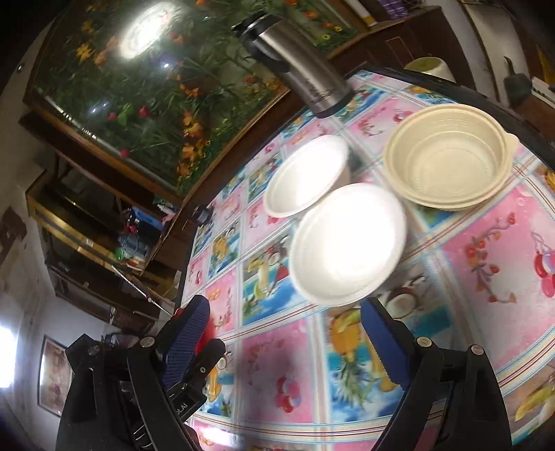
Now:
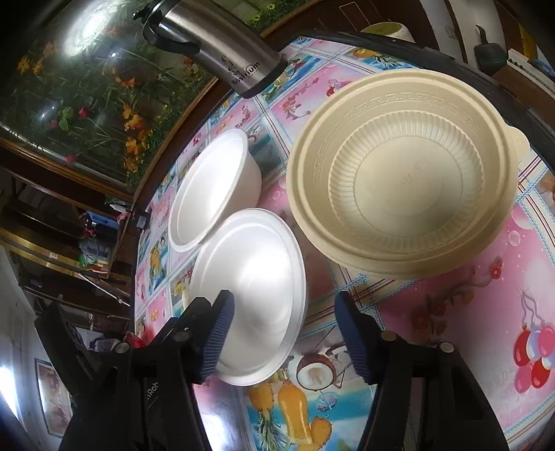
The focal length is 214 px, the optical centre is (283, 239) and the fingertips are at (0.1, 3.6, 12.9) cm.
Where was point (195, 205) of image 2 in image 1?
[286, 191]
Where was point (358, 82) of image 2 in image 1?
[421, 111]
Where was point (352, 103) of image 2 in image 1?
[418, 124]
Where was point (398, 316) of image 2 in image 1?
[456, 251]
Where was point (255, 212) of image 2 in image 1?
[359, 185]
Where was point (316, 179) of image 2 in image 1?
[400, 167]
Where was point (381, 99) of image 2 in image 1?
[435, 123]
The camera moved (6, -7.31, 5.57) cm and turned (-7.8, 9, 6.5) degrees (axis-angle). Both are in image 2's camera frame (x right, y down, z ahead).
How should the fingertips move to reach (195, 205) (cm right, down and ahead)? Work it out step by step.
In image 1: (286, 191)
Lens distortion: too large to triangulate
Estimated depth ≈ 26.9 cm
Right of the camera ≈ -11.9 cm
Down from the camera ≈ -4.5 cm
Offset = (right, down, depth) - fingertips = (-11.9, -4.5, 26.9) - (0.1, 3.6, 12.9) = (-12.0, -8.1, 14.0) cm
Between the fingers? no
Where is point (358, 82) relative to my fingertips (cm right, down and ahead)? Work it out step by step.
In image 1: (421, 111)
Lens distortion: too large to triangulate
Estimated depth ≈ 12.2 cm
Right of the camera ≈ 5.7 cm
Down from the camera ≈ -11.8 cm
Offset = (right, down, depth) - fingertips = (5.7, -11.8, 12.2) - (0.1, 3.6, 12.9) = (5.6, -15.4, -0.7) cm
Between the fingers? no
